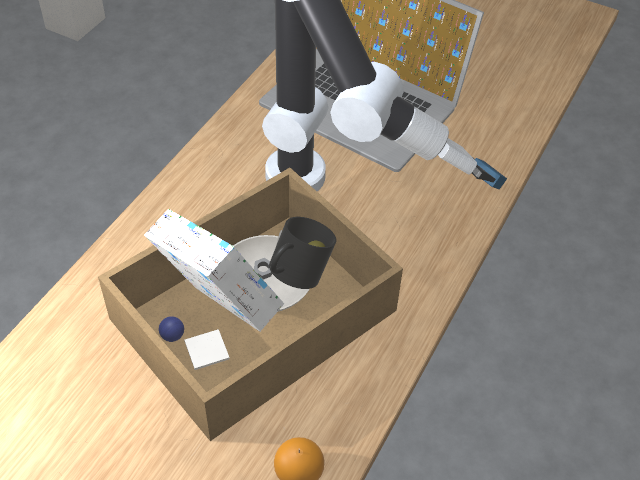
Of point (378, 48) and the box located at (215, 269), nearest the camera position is the box located at (215, 269).
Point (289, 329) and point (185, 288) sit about 0.7 feet from each other.
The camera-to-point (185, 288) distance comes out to 5.2 feet.
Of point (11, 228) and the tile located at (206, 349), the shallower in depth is the tile located at (206, 349).
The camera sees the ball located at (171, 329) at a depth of 4.9 feet.
